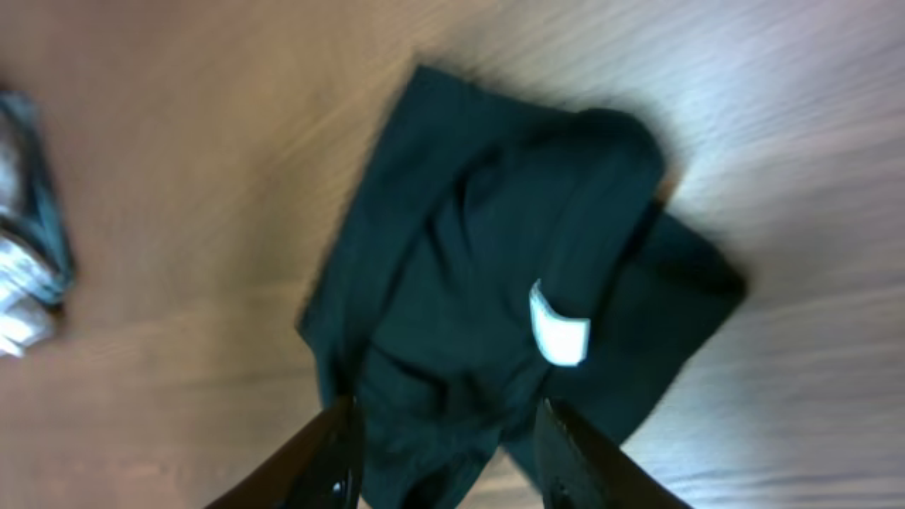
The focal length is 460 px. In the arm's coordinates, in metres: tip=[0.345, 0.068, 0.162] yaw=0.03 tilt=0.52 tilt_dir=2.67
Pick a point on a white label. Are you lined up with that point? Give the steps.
White label: pixel (560, 332)
Going straight down, the gripper lands at: (572, 288)
Error right in the image ≈ -0.004 m
Error up in the image ≈ -0.021 m
Image right, in the arm's axes = (cos(yaw), sin(yaw)) = (cos(0.03), sin(0.03)) = (1.000, 0.030)
Image up, in the arm's axes = (-sin(yaw), cos(yaw)) = (-0.030, 1.000)
Move = error right × image right + error up × image up = -0.004 × (1.000, 0.030) + (-0.021) × (-0.030, 1.000) = (-0.003, -0.021) m
Target = tip + move = (0.345, 0.068) + (-0.003, -0.021) = (0.342, 0.047) m
Length of the move = √((-0.003)² + (-0.021)²) = 0.021 m
Lined up (within 0.02 m)? 0.021 ≥ 0.02, so no
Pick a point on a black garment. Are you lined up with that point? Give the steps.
Black garment: pixel (504, 202)
Going straight down, the gripper lands at: (572, 288)
Error right in the image ≈ -0.032 m
Error up in the image ≈ 0.035 m
Image right, in the arm's axes = (cos(yaw), sin(yaw)) = (cos(0.03), sin(0.03)) = (1.000, 0.030)
Image up, in the arm's axes = (-sin(yaw), cos(yaw)) = (-0.030, 1.000)
Move = error right × image right + error up × image up = -0.032 × (1.000, 0.030) + 0.035 × (-0.030, 1.000) = (-0.033, 0.034) m
Target = tip + move = (0.345, 0.068) + (-0.033, 0.034) = (0.312, 0.102) m
Length of the move = √((-0.033)² + 0.034²) = 0.047 m
Lined up (within 0.02 m)? 0.047 ≥ 0.02, so no
